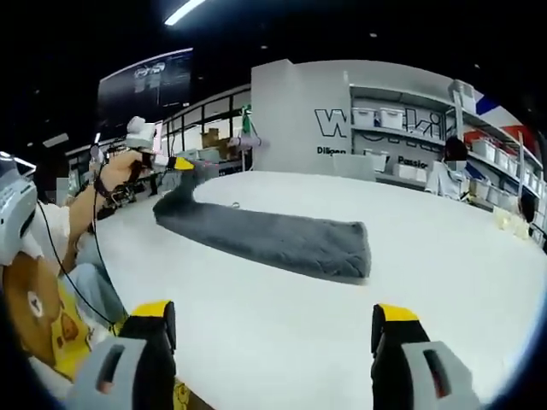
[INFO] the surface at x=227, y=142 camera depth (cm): 283.6
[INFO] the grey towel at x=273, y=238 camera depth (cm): 31.7
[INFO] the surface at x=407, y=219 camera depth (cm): 43.4
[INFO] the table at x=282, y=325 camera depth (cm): 16.8
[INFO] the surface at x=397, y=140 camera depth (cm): 211.4
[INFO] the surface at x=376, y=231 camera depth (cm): 37.3
